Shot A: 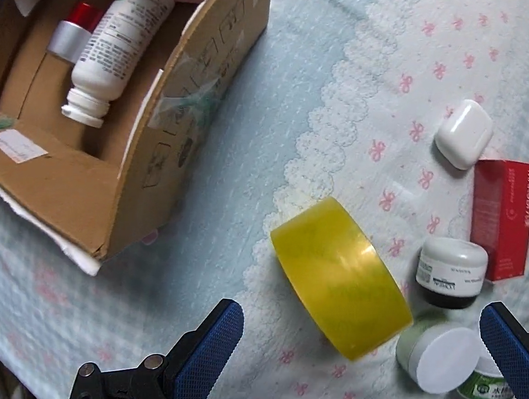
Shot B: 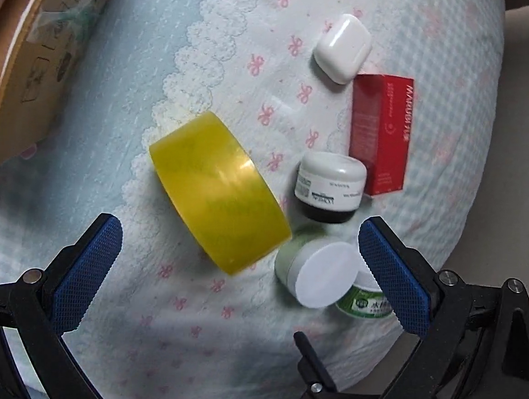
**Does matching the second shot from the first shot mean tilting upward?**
No.

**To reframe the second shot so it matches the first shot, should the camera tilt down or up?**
Up.

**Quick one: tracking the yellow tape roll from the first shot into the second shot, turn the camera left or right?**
Left.

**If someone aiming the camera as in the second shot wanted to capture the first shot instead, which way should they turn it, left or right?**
Left.

